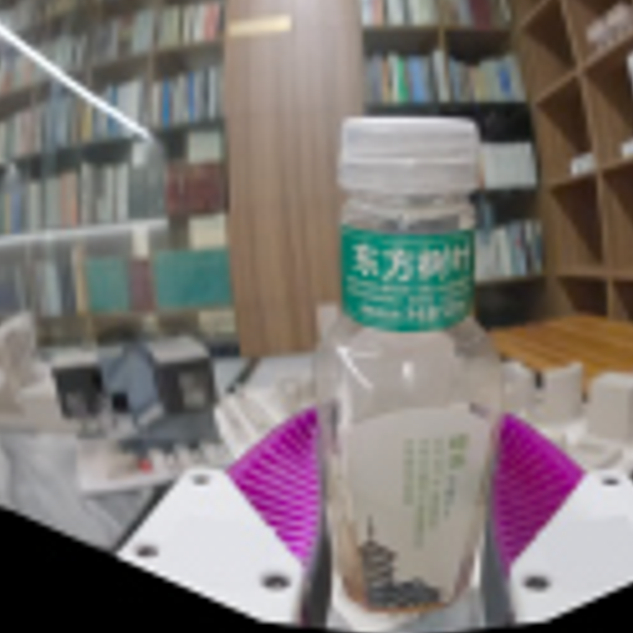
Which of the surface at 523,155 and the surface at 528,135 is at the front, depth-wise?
The surface at 523,155.
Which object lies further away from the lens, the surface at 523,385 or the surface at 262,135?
The surface at 262,135.
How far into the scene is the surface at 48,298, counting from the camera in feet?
Roughly 7.6 feet.
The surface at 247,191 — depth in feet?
Roughly 7.3 feet.
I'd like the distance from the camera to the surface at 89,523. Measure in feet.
Roughly 1.7 feet.
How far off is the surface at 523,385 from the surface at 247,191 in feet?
Roughly 6.0 feet.
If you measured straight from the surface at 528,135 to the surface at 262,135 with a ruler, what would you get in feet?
Roughly 5.6 feet.
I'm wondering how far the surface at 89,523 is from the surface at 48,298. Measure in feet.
Roughly 7.4 feet.
